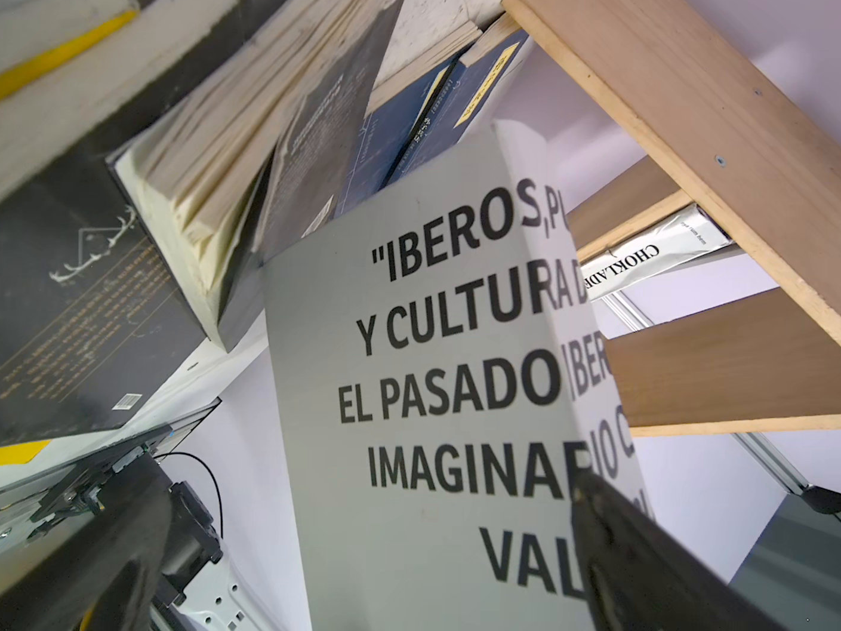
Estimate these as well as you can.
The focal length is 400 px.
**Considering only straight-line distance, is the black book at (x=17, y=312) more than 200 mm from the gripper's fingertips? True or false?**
false

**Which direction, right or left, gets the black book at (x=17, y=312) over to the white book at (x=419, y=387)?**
right

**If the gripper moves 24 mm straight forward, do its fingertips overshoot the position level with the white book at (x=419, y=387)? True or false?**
false

